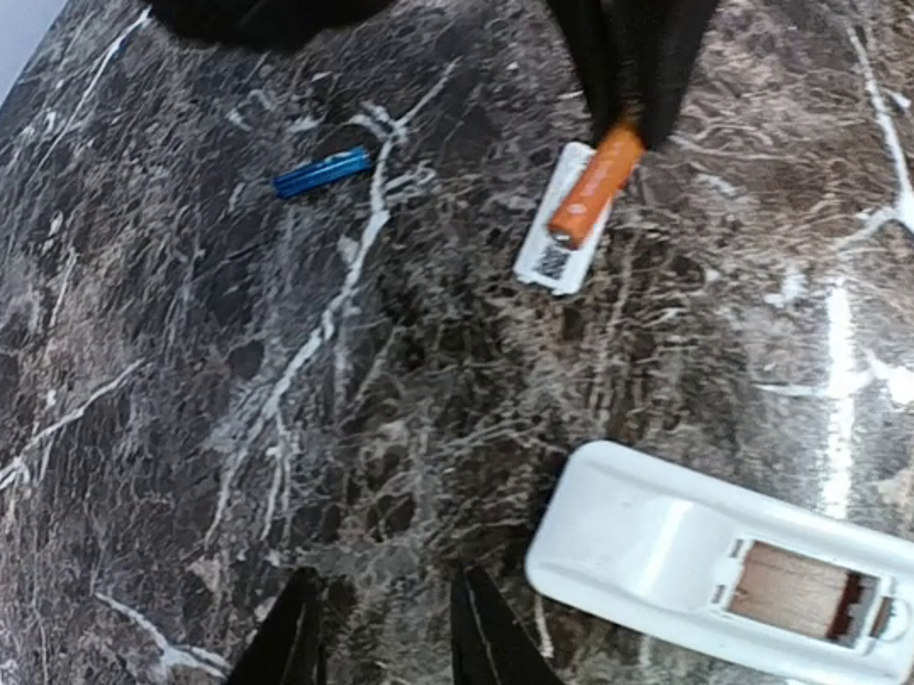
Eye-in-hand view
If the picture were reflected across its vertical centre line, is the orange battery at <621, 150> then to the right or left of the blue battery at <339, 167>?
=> left
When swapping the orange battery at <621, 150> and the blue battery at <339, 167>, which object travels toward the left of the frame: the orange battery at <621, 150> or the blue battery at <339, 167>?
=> the orange battery
